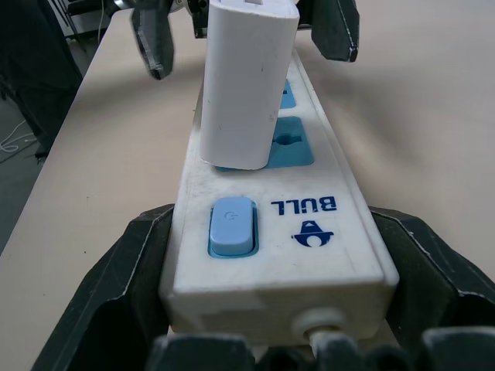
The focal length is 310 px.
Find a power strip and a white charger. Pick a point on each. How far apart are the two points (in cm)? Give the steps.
Power strip: pixel (278, 256), depth ≈ 7.1 cm
White charger: pixel (244, 86), depth ≈ 8.0 cm
Offset across the image ≈ 4.3 cm
Depth offset = 8.0 - 7.1 = 0.9 cm
Straight-line distance = √(offset across the image² + depth offset²) = √(4.3² + 0.9²) = 4.4 cm
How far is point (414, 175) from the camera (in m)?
0.145
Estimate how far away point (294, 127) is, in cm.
11.4
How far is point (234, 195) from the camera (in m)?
0.087
